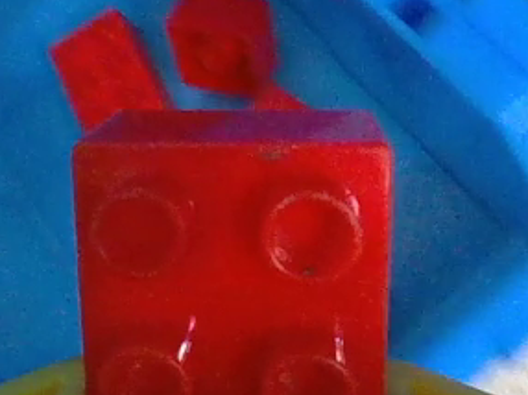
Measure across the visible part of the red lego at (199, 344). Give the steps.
True size ≈ 2.8 cm
Edge pixels: (84, 344), (386, 344)
Apparent size = 386 − 84 = 302 px
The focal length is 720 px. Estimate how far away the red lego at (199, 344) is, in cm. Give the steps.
Depth = focal length × true size ÷ apparent size = 720 × 2.8 ÷ 302 = 6.7 cm
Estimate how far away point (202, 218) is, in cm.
6.5
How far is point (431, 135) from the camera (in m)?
0.212
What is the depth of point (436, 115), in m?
0.177
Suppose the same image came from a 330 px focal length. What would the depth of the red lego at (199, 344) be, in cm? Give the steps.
Depth = focal length × true size ÷ apparent size = 330 × 2.8 ÷ 302 = 3.1 cm
